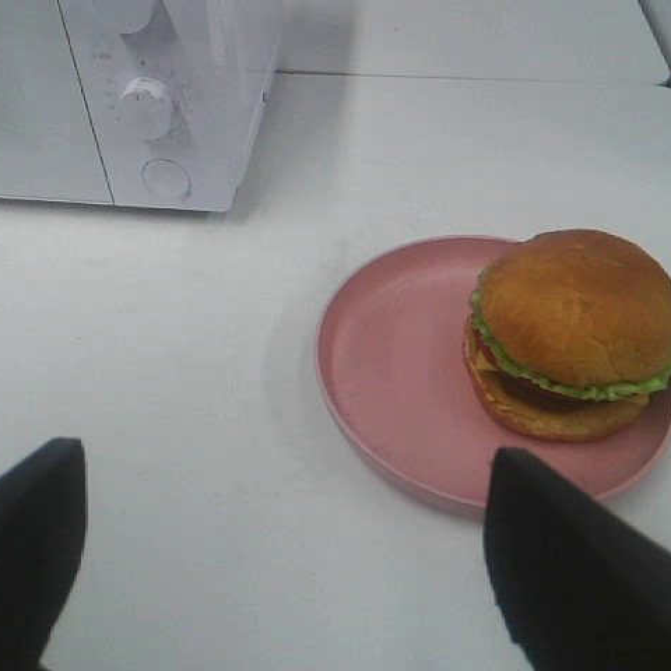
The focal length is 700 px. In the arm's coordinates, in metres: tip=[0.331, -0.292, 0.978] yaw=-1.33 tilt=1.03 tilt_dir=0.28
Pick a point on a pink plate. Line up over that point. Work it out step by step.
Pink plate: pixel (392, 378)
Going straight down, the gripper lands: below the image
Offset right in the image ≈ 0.050 m
Offset up in the image ≈ 0.180 m
Image right, in the arm's axes = (cos(yaw), sin(yaw)) = (cos(-1.33), sin(-1.33)) = (0.238, -0.971)
Image up, in the arm's axes = (-sin(yaw), cos(yaw)) = (0.971, 0.238)
Move = offset right × image right + offset up × image up = 0.050 × (0.238, -0.971) + 0.180 × (0.971, 0.238) = (0.187, -0.006) m
Goal = tip + move = (0.331, -0.292) + (0.187, -0.006) = (0.518, -0.298) m
Distance to move = √(0.187² + (-0.006)²) = 0.187 m
Lined up to begin with (within 0.02 m)? 0.187 ≥ 0.02, so no
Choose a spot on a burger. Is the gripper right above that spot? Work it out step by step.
Burger: pixel (576, 334)
Going straight down, the gripper lands: below the image
Offset right in the image ≈ 0.133 m
Offset up in the image ≈ 0.154 m
Image right, in the arm's axes = (cos(yaw), sin(yaw)) = (cos(-1.33), sin(-1.33)) = (0.238, -0.971)
Image up, in the arm's axes = (-sin(yaw), cos(yaw)) = (0.971, 0.238)
Move = offset right × image right + offset up × image up = 0.133 × (0.238, -0.971) + 0.154 × (0.971, 0.238) = (0.181, -0.092) m
Goal = tip + move = (0.331, -0.292) + (0.181, -0.092) = (0.512, -0.384) m
Distance to move = √(0.181² + (-0.092)²) = 0.203 m
Lined up (within 0.02 m)? 0.203 ≥ 0.02, so no
